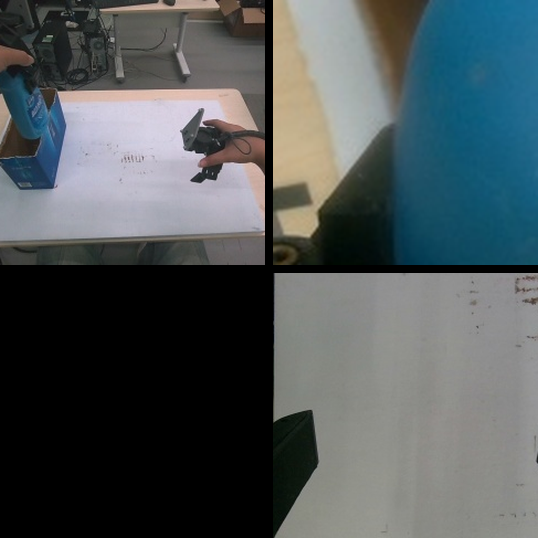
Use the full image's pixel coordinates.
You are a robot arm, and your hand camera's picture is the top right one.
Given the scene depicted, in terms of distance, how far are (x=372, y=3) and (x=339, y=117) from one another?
210 mm

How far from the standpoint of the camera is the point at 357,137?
486 mm

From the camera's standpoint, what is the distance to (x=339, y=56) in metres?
0.477

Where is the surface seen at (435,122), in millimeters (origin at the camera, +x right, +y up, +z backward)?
(5, 1, -78)

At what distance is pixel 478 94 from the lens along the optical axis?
0.074 meters

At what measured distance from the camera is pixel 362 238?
0.266ft

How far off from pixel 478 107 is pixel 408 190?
16 mm

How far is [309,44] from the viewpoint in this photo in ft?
1.592

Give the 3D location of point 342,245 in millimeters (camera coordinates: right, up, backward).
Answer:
(-8, -16, -82)

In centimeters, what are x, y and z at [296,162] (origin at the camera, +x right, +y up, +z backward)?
(-9.1, -2.7, -52.1)

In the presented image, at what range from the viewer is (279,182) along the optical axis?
0.532 meters

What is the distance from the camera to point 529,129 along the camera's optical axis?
6.9cm

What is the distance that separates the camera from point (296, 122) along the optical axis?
0.511 metres

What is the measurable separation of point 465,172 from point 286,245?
0.028m

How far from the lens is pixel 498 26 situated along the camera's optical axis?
76 millimetres

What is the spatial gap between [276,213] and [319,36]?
170mm
